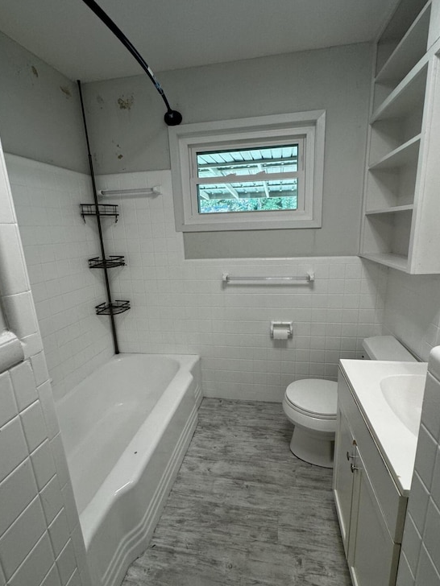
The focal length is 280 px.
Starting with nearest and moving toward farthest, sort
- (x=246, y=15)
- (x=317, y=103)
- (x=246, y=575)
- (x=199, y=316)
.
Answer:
(x=246, y=575) < (x=246, y=15) < (x=317, y=103) < (x=199, y=316)

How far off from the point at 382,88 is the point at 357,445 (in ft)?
6.26

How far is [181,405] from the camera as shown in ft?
5.82

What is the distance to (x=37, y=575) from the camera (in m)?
0.70

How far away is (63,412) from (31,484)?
123cm

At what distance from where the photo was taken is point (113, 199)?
2.14 metres

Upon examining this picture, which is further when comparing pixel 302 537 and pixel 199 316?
pixel 199 316

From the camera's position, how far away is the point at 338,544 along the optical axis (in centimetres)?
127

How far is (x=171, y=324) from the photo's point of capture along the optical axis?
89.7 inches

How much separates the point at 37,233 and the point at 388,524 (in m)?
2.04

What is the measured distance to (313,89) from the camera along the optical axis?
173cm

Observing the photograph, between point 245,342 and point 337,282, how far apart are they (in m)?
0.82

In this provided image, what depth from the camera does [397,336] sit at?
1703 millimetres

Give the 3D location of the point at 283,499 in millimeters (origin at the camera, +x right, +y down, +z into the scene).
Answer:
(342, 1107, 1479)

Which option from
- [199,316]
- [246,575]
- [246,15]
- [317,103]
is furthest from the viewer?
[199,316]

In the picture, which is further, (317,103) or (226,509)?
(317,103)

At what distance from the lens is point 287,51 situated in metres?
1.70

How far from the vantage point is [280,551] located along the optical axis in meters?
1.25

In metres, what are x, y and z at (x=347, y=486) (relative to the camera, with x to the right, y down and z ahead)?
(0.54, 0.81, 1.15)

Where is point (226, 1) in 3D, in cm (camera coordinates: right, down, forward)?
(3, -139, 131)

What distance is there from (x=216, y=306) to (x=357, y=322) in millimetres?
1046

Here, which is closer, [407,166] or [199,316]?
[407,166]

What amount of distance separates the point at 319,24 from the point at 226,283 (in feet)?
5.25
